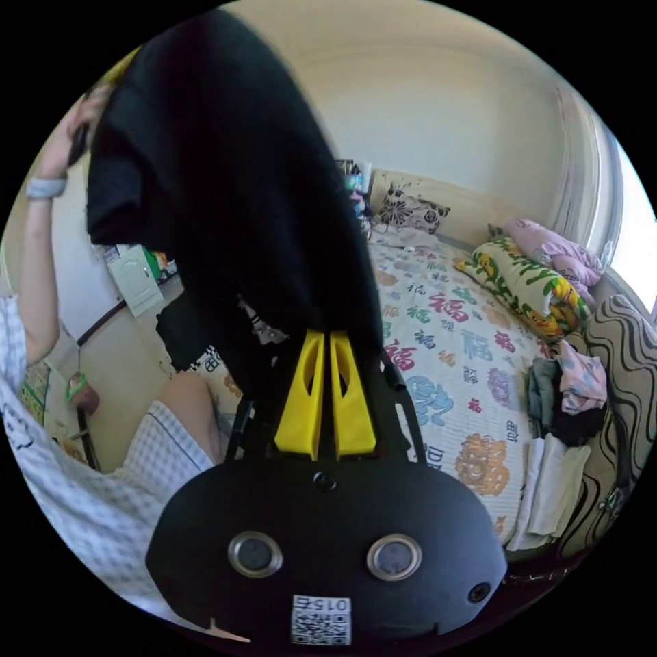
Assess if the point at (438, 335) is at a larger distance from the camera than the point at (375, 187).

no

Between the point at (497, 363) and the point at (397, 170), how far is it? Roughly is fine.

It's about 223 cm.

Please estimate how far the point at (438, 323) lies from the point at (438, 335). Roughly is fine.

The distance is about 8 cm.

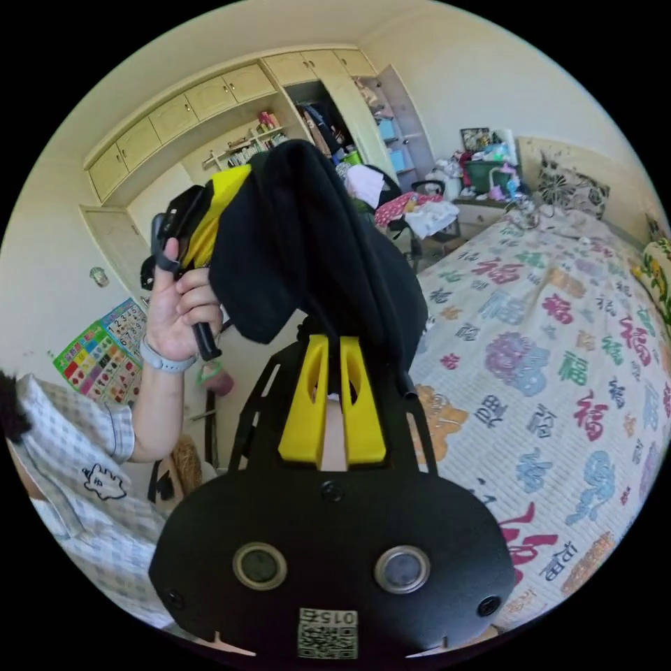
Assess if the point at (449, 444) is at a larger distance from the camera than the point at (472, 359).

no

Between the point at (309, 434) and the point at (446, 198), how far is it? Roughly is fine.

It's about 225 cm.

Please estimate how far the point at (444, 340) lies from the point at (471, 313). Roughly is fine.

The distance is about 15 cm.

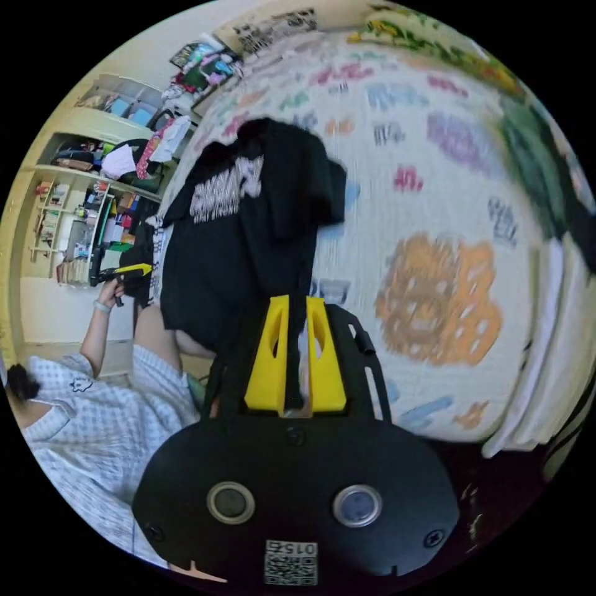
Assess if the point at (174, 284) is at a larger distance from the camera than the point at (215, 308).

yes

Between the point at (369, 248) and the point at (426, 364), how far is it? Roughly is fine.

It's about 18 cm.

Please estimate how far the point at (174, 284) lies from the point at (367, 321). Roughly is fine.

The distance is about 56 cm.

